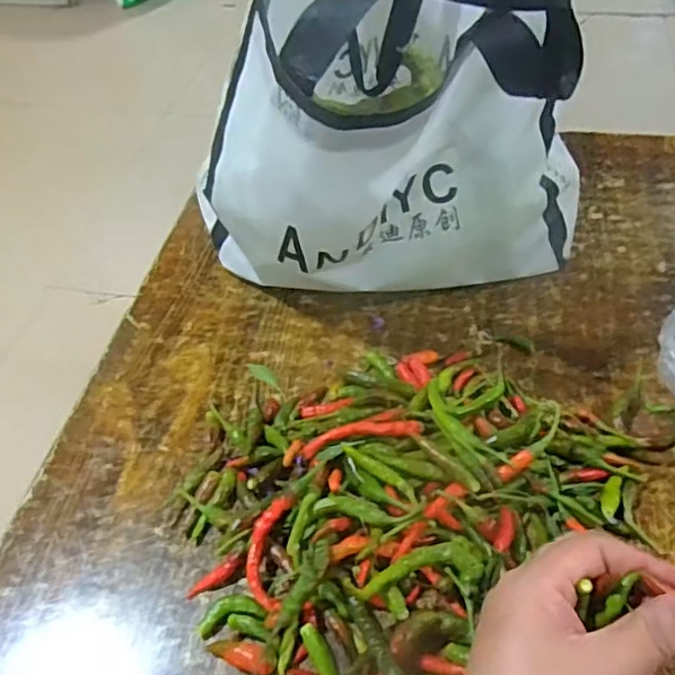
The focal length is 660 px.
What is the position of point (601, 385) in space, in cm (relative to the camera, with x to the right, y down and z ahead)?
(18.7, 3.4, 46.6)

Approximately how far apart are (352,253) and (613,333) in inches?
8.18

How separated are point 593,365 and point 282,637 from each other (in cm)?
28.4

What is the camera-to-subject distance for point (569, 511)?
0.392 metres

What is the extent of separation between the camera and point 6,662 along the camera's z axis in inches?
14.86

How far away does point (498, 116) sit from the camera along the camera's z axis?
42.8 centimetres

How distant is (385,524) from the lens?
382mm

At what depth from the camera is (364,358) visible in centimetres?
49.6

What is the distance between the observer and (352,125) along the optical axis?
0.335 meters

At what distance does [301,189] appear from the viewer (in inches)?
15.21

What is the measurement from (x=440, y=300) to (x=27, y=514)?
336mm

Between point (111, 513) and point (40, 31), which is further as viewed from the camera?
point (40, 31)

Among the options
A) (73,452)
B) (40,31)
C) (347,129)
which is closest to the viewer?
(347,129)

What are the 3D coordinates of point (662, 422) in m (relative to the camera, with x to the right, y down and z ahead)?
(0.218, 0.057, 0.443)

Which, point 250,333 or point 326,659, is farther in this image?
point 250,333

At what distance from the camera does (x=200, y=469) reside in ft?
1.440

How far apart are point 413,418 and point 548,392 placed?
103 mm

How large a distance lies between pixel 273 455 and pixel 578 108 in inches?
69.98

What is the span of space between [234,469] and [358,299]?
0.584 feet

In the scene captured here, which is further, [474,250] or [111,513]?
[474,250]

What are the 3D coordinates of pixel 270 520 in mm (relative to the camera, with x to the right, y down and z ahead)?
(-40, 110, 394)

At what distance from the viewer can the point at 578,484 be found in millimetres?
407

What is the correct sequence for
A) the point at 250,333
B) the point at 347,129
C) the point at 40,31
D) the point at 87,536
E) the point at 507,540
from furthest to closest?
the point at 40,31, the point at 250,333, the point at 87,536, the point at 507,540, the point at 347,129
